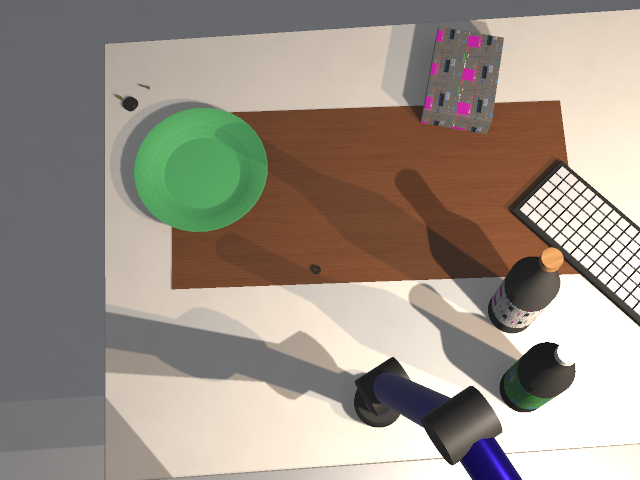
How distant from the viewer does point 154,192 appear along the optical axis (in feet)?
5.328

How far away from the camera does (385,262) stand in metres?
1.597

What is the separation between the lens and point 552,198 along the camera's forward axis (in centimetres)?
161.4

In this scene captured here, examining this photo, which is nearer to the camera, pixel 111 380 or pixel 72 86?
pixel 111 380

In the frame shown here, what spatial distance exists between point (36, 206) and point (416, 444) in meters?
1.288

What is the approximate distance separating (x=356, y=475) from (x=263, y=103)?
93.3cm

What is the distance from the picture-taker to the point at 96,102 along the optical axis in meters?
2.460

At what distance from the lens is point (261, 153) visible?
1636mm

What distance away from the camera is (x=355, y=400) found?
1.495m

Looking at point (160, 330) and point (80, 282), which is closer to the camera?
point (160, 330)

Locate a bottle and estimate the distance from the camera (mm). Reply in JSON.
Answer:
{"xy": [539, 376], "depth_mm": 1325}

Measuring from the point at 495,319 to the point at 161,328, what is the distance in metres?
0.547

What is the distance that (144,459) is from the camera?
1499mm

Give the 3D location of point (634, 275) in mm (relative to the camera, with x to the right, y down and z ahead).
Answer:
(521, 59, 1571)

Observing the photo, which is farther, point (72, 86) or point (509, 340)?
point (72, 86)

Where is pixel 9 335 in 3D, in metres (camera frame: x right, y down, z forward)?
(-0.743, 0.229, 2.270)

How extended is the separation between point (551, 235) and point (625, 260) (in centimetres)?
12.8

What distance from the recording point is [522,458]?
2177 mm
